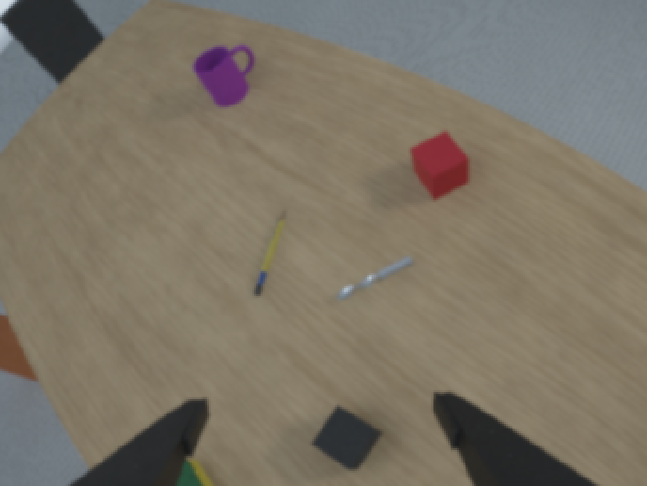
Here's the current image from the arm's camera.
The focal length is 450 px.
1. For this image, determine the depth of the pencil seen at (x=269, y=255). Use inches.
Around 23.5 inches.
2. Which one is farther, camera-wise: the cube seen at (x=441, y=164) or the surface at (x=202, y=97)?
Looks like the surface at (x=202, y=97).
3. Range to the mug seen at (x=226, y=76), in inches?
Maybe 28.3 inches.
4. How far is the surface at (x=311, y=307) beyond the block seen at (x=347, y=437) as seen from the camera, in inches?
Approximately 5.1 inches.
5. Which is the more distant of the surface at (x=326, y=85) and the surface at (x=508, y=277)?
It would be the surface at (x=326, y=85).
